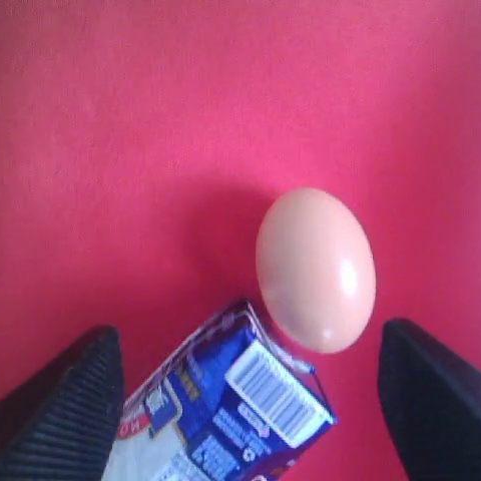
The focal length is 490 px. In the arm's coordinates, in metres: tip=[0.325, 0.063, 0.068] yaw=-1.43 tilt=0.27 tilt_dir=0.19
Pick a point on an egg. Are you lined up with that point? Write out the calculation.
Egg: pixel (316, 269)
Going straight down, the gripper lands at: (247, 297)
Error right in the picture: about 0.021 m
Error up in the picture: about 0.015 m
Picture right, in the arm's axes = (cos(yaw), sin(yaw)) = (cos(-1.43), sin(-1.43)) = (0.140, -0.990)
Picture up, in the arm's axes = (-sin(yaw), cos(yaw)) = (0.990, 0.140)
Move = error right * picture right + error up * picture up = 0.021 * (0.140, -0.990) + 0.015 * (0.990, 0.140) = (0.018, -0.019) m
Target = tip + move = (0.325, 0.063) + (0.018, -0.019) = (0.343, 0.044) m
Distance to move = sqrt(0.018^2 + (-0.019)^2) = 0.026 m
Lined up (within 0.02 m)? 0.026 >= 0.02, so no
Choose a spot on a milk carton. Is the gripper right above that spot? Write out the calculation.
Milk carton: pixel (226, 411)
Going straight down, the gripper lands at: (247, 297)
Error right in the picture: about -0.006 m
Error up in the picture: about -0.027 m
Picture right, in the arm's axes = (cos(yaw), sin(yaw)) = (cos(-1.43), sin(-1.43)) = (0.140, -0.990)
Picture up, in the arm's axes = (-sin(yaw), cos(yaw)) = (0.990, 0.140)
Move = error right * picture right + error up * picture up = -0.006 * (0.140, -0.990) + (-0.027) * (0.990, 0.140) = (-0.028, 0.002) m
Target = tip + move = (0.325, 0.063) + (-0.028, 0.002) = (0.297, 0.065) m
Distance to move = sqrt((-0.028)^2 + 0.002^2) = 0.028 m
Lined up (within 0.02 m)? 0.028 >= 0.02, so no
